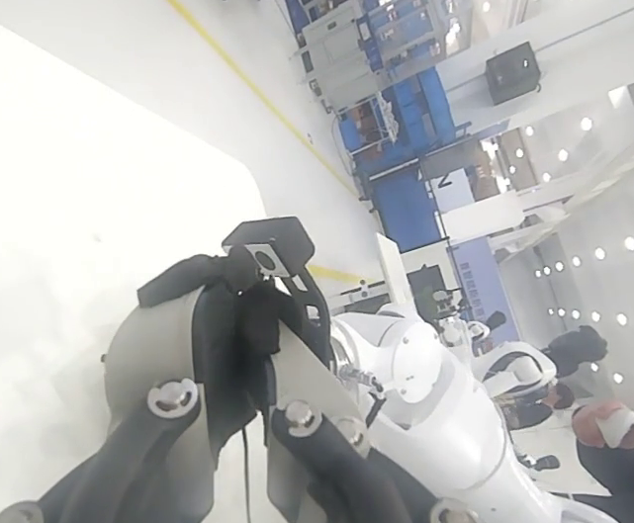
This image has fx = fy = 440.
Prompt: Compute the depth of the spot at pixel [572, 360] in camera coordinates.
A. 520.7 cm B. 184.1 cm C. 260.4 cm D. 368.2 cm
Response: C

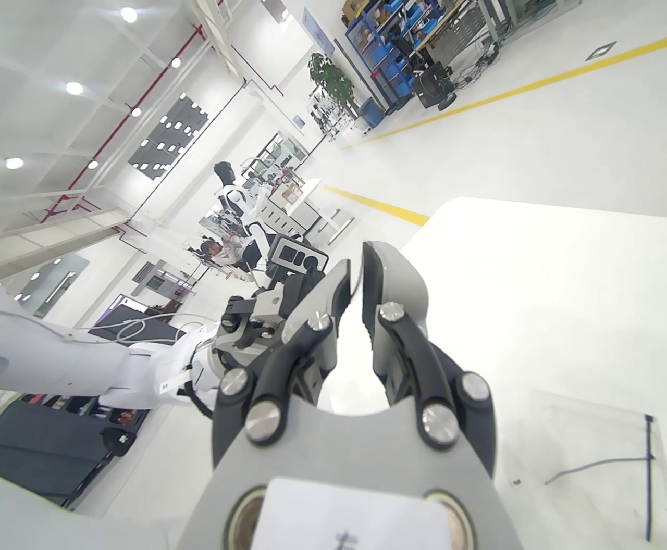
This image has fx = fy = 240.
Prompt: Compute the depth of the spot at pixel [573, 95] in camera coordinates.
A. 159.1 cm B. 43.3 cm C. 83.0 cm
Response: A

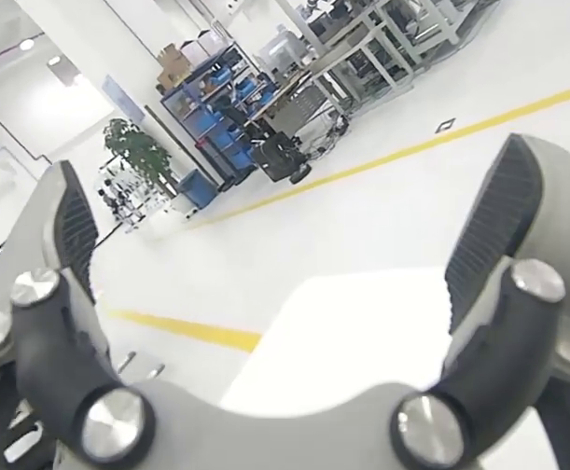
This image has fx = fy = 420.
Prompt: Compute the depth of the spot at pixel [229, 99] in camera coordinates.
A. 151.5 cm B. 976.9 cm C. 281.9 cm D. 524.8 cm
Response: D

